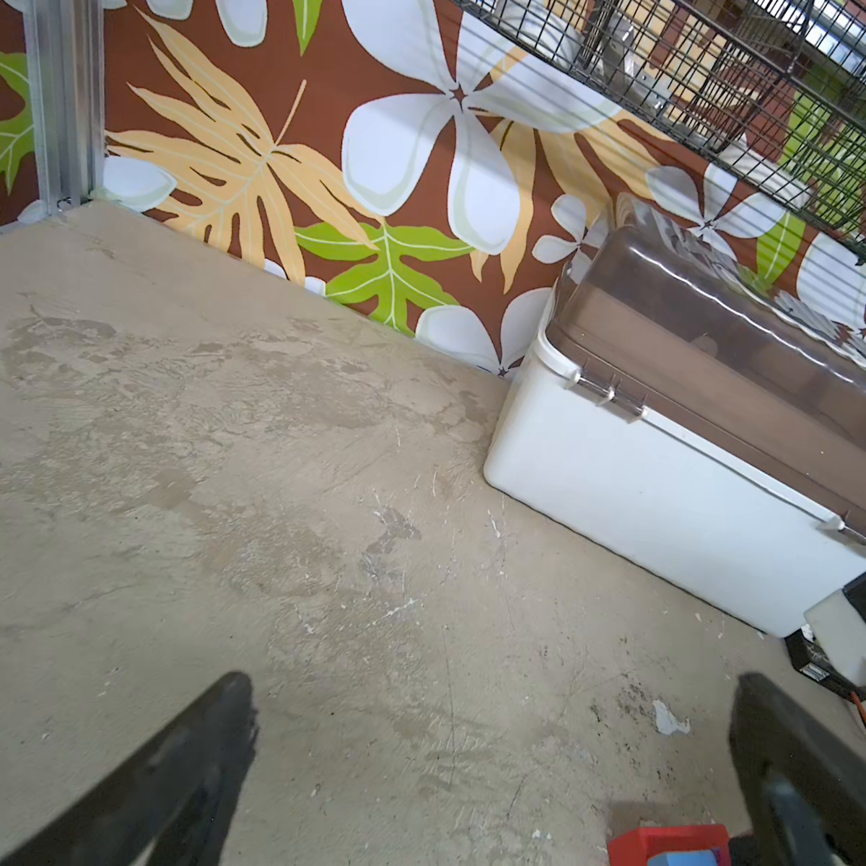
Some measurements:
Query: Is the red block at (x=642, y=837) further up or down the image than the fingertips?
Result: down
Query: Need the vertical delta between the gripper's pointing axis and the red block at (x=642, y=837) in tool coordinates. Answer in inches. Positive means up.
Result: -7.5
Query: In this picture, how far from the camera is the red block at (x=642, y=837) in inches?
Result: 9.4
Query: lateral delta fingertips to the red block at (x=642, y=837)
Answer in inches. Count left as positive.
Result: -3.0
